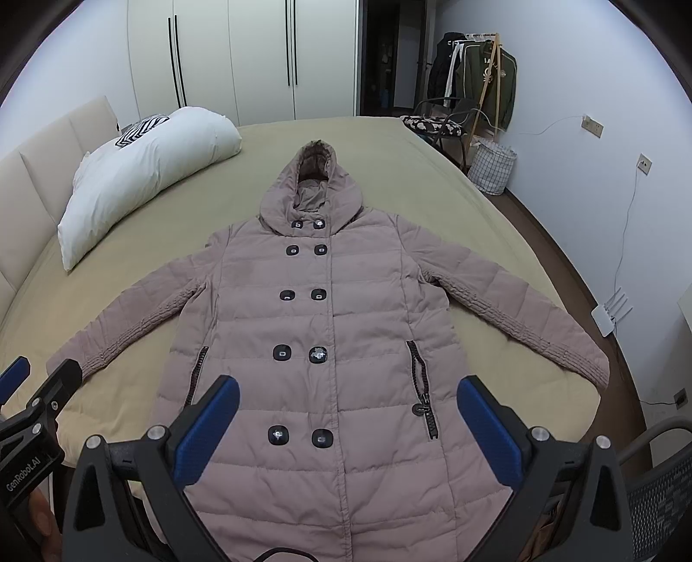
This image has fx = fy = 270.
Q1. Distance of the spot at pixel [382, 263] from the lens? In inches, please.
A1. 17.6in

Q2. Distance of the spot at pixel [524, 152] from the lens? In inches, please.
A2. 61.1in

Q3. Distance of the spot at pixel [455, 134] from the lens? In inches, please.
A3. 65.4in

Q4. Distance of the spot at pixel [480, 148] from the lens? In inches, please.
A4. 67.4in

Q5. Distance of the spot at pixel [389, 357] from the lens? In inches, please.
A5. 12.7in

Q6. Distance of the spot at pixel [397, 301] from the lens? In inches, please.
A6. 14.9in

